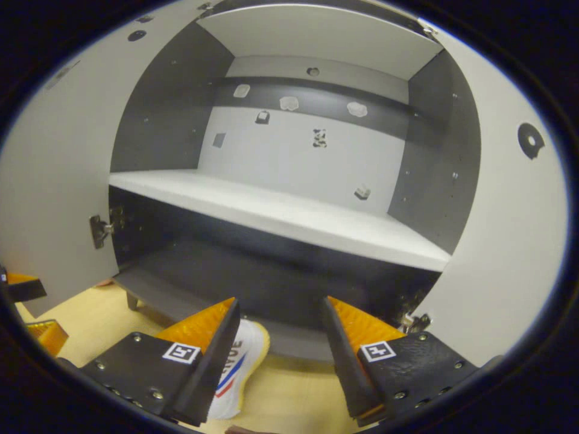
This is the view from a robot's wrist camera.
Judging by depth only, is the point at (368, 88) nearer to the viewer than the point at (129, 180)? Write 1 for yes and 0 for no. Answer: 0
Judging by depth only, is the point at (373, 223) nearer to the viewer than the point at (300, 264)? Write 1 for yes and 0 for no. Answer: 1
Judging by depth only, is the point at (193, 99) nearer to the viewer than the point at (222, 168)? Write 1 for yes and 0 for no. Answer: 1
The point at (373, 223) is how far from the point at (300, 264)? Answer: 23.7 centimeters.
